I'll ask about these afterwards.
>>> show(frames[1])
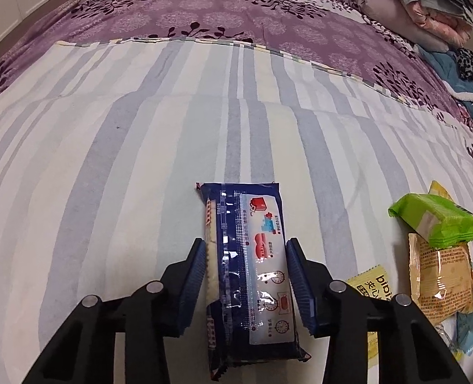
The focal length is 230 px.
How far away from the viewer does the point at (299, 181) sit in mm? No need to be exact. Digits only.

175

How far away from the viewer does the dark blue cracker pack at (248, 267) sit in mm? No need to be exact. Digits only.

108

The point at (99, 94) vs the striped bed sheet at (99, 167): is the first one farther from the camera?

yes

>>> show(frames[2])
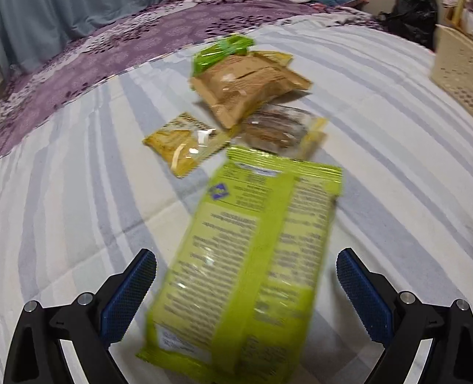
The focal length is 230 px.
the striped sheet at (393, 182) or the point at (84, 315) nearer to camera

point at (84, 315)

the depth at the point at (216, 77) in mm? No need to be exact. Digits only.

190

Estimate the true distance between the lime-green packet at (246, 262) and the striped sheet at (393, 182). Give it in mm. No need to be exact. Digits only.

139

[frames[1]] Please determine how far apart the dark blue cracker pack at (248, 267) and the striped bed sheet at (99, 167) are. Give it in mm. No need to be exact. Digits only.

137

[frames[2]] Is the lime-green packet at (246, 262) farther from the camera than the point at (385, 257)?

no

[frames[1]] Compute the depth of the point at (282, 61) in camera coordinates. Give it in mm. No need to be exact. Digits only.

354

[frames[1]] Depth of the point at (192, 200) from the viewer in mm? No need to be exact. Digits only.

153

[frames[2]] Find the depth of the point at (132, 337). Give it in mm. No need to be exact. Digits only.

111

